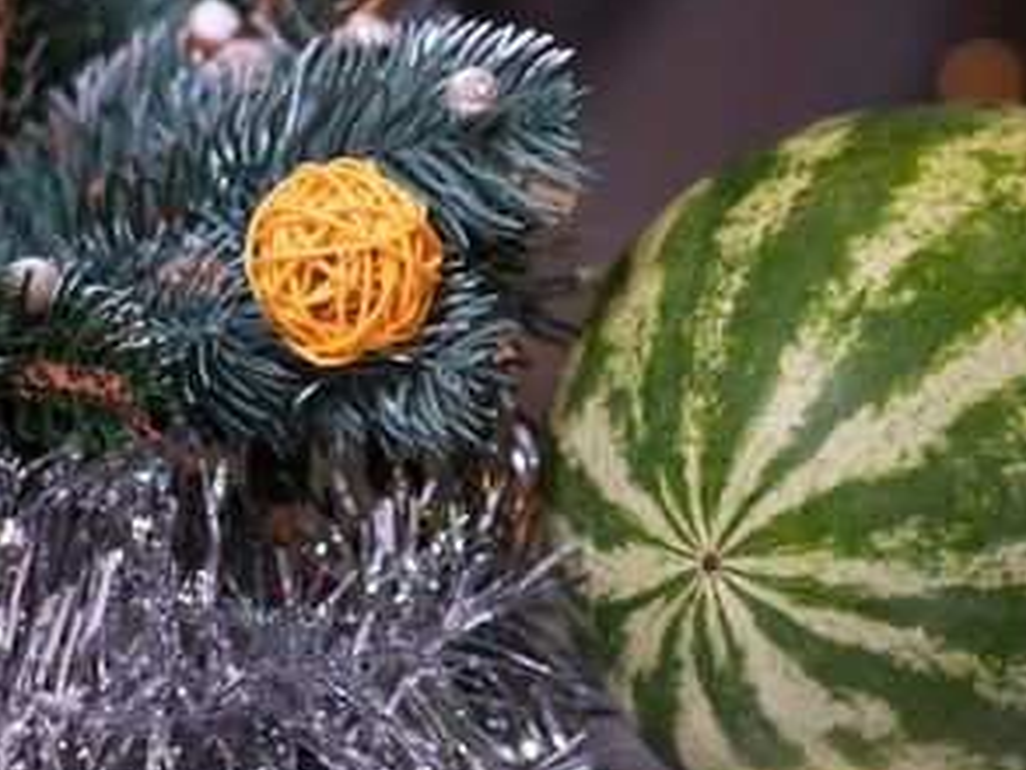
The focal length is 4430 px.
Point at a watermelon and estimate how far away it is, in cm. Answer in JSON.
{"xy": [957, 477], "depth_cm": 106.8}
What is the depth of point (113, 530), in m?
1.064
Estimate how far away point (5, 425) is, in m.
1.113
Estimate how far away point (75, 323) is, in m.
1.094
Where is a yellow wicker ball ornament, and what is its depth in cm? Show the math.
Position in the image: (341, 260)
Edge pixels: (309, 162), (372, 351)
Span in pixels = sqrt((372 - 309)**2 + (351 - 162)**2) = 199 px
Real span ~ 4.9 cm
Distance from the camera = focal length * real span / span in pixels = 4430 * 4.9 / 199 = 109.1 cm
